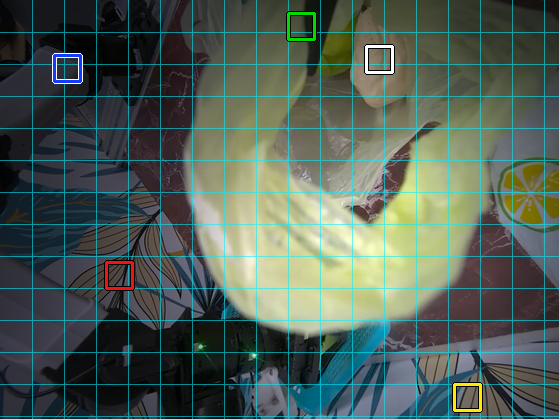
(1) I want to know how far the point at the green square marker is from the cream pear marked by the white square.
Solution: 22.5 cm
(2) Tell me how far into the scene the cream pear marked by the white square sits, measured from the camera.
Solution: 24.8 cm
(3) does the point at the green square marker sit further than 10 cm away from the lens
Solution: No
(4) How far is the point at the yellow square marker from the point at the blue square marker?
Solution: 75.1 cm
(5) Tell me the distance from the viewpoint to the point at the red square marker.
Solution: 64.5 cm
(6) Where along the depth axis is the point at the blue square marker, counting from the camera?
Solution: 39.5 cm
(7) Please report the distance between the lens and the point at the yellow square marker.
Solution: 35.5 cm
